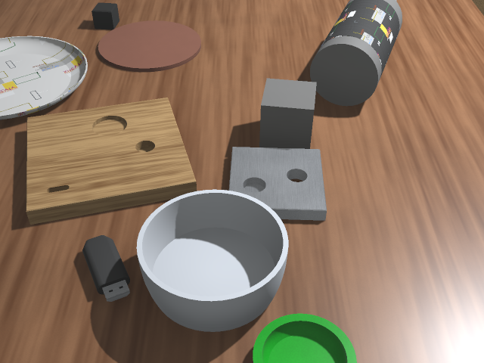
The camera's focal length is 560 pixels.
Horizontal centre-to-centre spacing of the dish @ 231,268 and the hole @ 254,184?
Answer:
8cm
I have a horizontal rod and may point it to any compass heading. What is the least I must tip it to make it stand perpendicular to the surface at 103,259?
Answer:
90°
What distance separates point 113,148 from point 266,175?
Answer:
12cm
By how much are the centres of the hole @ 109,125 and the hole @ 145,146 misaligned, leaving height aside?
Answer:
4cm
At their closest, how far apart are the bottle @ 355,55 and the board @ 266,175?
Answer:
8cm
